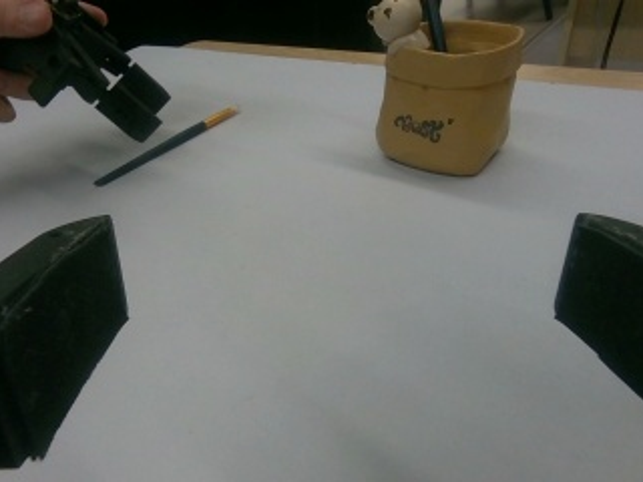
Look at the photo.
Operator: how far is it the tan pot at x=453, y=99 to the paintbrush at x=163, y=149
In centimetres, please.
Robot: about 23.8 cm
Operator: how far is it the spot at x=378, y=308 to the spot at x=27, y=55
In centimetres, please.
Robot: about 27.7 cm
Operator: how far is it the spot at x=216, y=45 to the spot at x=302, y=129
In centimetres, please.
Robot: about 44.8 cm
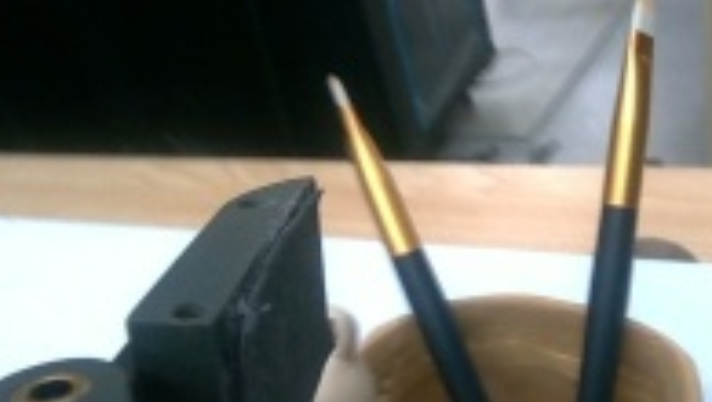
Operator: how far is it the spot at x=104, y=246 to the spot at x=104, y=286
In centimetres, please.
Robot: about 4.2 cm
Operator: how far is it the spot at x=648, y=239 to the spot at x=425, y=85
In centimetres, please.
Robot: about 150.6 cm
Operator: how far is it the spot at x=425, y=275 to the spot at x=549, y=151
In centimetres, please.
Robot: about 170.3 cm
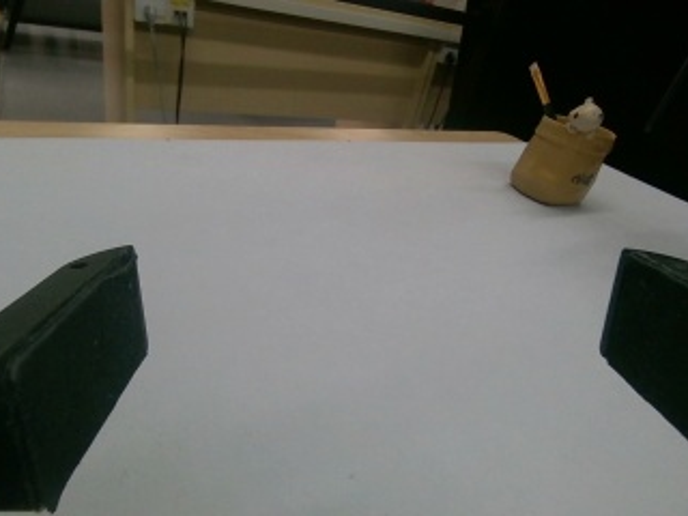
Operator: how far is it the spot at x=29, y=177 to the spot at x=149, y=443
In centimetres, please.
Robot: about 23.2 cm
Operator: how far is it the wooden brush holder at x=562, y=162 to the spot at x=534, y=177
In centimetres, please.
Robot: about 2.9 cm
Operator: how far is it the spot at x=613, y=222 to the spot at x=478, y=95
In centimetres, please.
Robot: about 112.0 cm
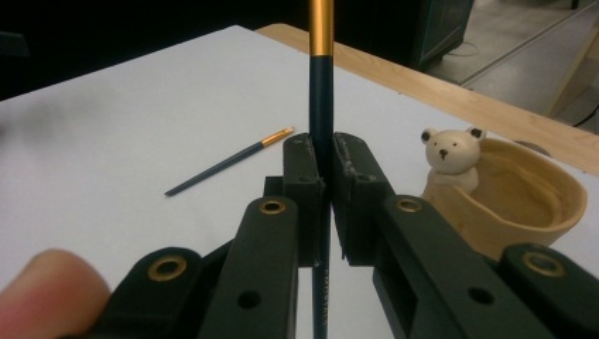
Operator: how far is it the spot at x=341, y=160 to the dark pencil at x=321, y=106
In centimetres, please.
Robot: about 1.7 cm
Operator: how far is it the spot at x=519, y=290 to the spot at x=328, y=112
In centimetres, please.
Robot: about 6.3 cm
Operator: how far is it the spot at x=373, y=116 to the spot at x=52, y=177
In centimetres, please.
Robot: about 36.2 cm
